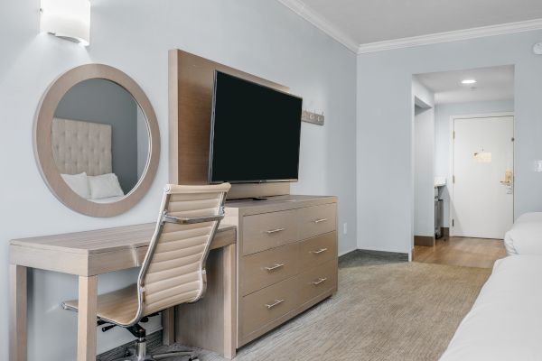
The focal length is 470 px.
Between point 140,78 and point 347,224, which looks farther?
point 347,224

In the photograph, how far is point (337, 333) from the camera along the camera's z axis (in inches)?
119

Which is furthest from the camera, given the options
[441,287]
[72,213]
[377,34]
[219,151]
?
[377,34]

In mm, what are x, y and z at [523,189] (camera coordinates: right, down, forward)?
(2596, 98, 4805)

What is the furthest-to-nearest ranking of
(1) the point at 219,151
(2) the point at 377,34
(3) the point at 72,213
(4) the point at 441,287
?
(2) the point at 377,34, (4) the point at 441,287, (1) the point at 219,151, (3) the point at 72,213

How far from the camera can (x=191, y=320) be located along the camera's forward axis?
2.79 meters

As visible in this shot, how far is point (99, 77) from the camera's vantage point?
239cm

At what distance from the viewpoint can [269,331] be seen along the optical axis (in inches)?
119

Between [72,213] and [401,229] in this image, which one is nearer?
[72,213]

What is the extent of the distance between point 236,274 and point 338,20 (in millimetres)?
3053

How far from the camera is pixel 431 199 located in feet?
21.9

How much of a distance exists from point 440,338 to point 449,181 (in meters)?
5.33

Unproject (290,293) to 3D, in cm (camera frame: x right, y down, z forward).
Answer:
(13, 77, 318)

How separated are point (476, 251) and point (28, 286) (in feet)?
18.4

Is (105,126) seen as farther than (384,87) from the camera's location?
No

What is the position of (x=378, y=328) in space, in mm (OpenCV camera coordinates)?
(715, 984, 3096)

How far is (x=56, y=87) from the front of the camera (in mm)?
2188

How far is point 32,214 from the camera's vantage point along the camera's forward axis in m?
2.12

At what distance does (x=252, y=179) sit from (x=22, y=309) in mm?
1660

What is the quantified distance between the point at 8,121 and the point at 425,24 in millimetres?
4149

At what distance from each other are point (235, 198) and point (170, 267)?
1.26 m

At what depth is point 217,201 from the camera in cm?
227

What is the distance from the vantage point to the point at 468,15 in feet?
15.0
